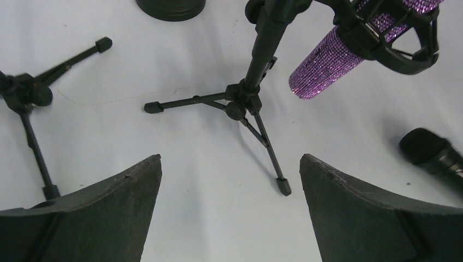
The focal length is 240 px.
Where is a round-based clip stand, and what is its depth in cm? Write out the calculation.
Pixel: (167, 10)
Edges: (143, 10), (201, 10)
Apparent span = 201 − 143 = 58 px
Physical span ≈ 8.7 cm
Distance = focal length × physical span ÷ apparent span = 240 × 8.7 ÷ 58 = 36.0 cm
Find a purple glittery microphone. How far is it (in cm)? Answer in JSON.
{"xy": [330, 61], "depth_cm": 19.5}
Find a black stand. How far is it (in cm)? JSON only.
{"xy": [26, 93], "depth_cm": 24.1}
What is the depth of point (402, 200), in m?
0.079
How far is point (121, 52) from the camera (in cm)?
31.9
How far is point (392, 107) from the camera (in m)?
0.361
